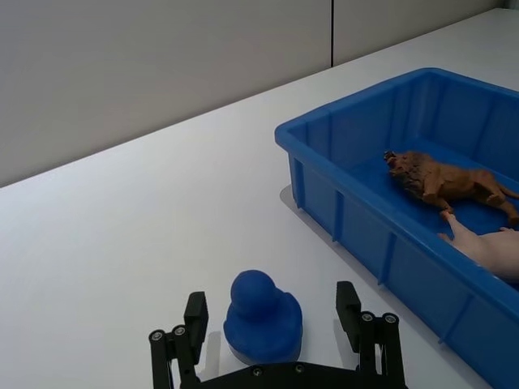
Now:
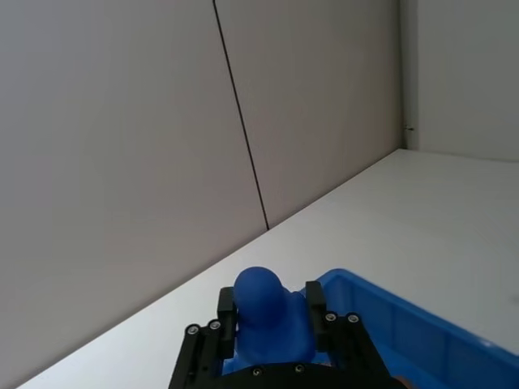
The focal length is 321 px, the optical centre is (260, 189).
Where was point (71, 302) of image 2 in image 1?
[133, 85]
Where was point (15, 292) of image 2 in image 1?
[82, 55]
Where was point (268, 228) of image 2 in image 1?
[332, 65]
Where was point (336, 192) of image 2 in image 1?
[412, 42]
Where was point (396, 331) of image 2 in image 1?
[488, 130]
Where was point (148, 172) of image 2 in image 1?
out of view
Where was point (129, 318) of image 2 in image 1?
[186, 119]
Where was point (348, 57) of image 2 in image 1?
out of view
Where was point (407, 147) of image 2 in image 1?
[509, 6]
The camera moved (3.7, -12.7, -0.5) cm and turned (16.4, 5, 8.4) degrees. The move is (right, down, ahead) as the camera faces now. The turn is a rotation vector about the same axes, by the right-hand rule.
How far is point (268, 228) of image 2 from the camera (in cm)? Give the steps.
Same point in image 1: (332, 65)
Lens distortion: small
Corrected for the turn = (332, 65) rotated by (-16.4, -5, -8.4) degrees = (288, 157)
Disparity in y = 157 − 228 = -71 px
Pixels from centre = 157 − 189 = -32 px
Depth = (focal length × move down − pixels from centre × move ahead) / disparity = (321 × (-12.7) − (-32) × (-0.5)) / (-71) = (-4076.7 − 16) / (-71) = -4092.7 / (-71) = 57.6 cm
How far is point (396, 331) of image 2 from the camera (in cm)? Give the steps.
Same point in image 1: (488, 130)
Lens distortion: small
Corrected for the turn = (488, 130) rotated by (-16.4, -5, -8.4) degrees = (440, 195)
Disparity in y = 195 − 331 = -136 px
Pixels from centre = 195 − 189 = 6 px
Depth = (focal length × move down − pixels from centre × move ahead) / disparity = (321 × (-12.7) − 6 × (-0.5)) / (-136) = (-4076.7 − (-3)) / (-136) = -4073.7 / (-136) = 30.0 cm
